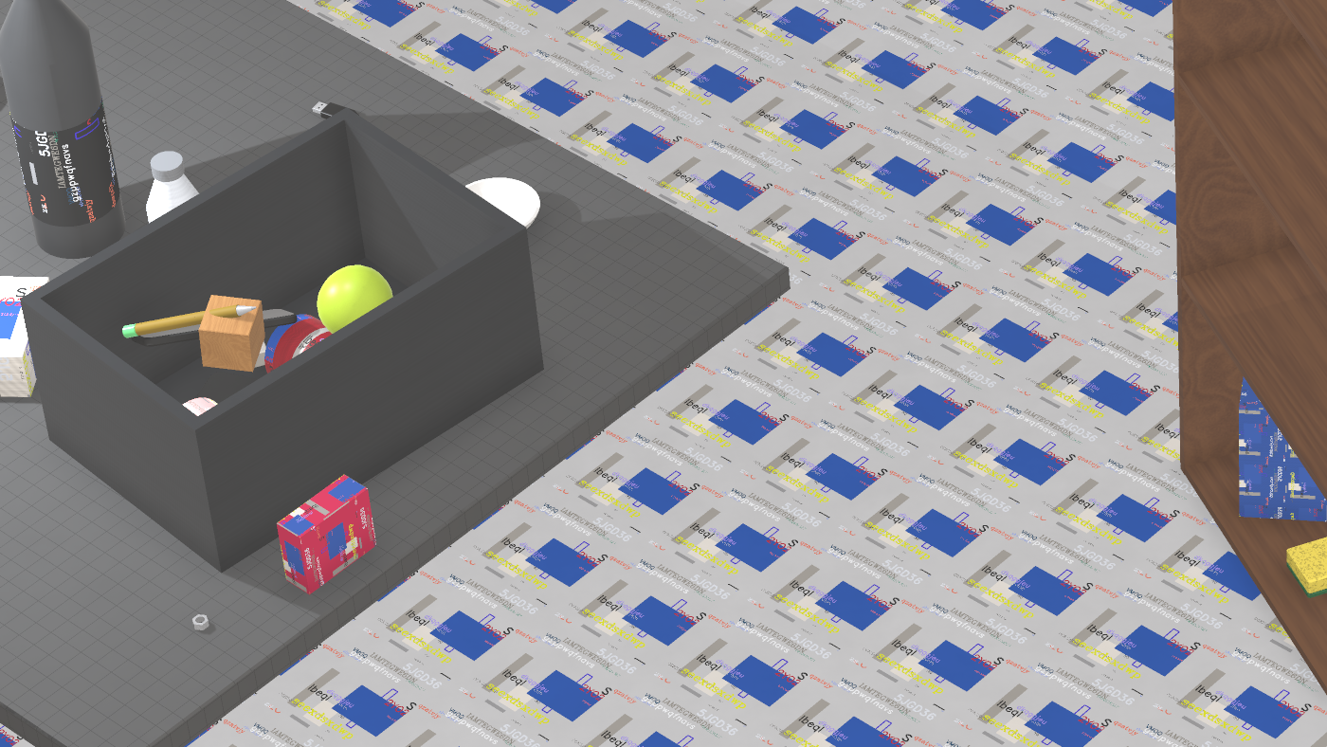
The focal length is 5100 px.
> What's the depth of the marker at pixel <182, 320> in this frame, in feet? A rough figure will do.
15
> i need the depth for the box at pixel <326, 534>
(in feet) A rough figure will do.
15
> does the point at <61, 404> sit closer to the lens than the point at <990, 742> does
Yes
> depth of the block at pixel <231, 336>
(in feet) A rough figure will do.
15
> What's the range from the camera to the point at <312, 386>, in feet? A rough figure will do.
15
